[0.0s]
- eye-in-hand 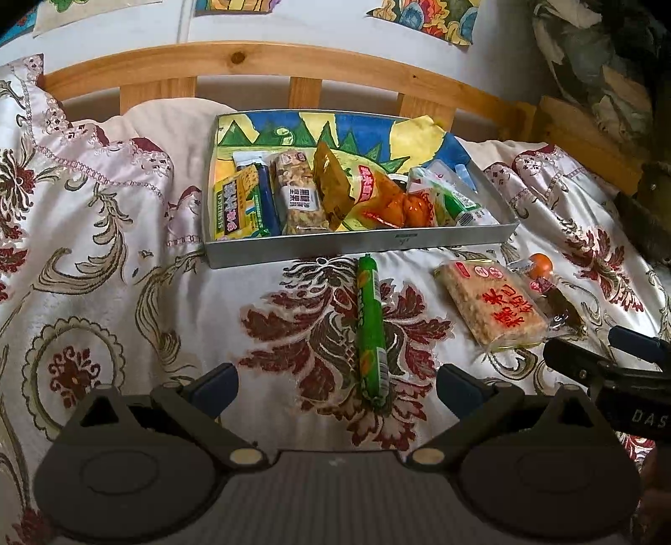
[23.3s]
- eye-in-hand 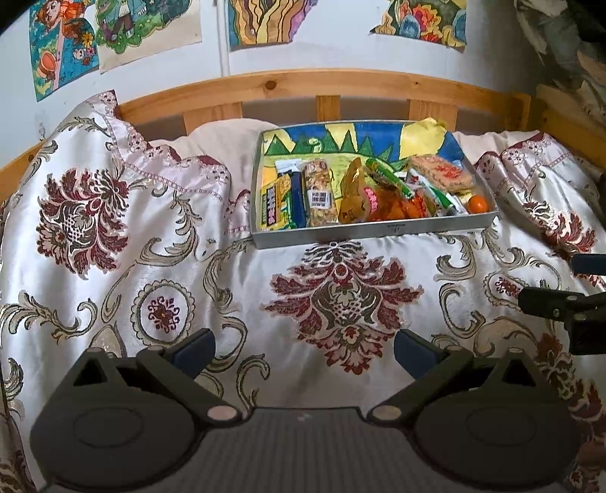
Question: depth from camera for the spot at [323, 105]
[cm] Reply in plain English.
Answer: The spot at [323, 105] sits about 47.5 cm away.

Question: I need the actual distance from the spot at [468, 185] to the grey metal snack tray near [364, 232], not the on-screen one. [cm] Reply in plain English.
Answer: 19.5 cm or so.

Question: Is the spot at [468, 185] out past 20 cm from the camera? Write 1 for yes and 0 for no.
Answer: 1

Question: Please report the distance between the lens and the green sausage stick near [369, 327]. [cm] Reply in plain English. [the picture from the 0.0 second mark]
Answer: Around 21.8 cm.

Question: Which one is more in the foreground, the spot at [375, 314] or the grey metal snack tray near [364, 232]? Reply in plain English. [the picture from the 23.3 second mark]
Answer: It's the spot at [375, 314].

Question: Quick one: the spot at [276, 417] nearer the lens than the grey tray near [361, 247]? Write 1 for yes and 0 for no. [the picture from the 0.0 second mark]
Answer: 1

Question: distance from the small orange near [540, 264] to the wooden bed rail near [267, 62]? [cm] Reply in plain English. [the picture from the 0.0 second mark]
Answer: Around 44.6 cm.

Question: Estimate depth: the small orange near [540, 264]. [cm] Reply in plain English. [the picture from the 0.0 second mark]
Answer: It's about 29.4 cm away.

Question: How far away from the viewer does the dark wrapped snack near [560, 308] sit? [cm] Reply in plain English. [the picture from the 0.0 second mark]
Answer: About 23.9 cm.

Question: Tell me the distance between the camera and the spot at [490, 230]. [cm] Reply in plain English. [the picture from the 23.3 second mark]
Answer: It's roughly 34.5 cm from the lens.

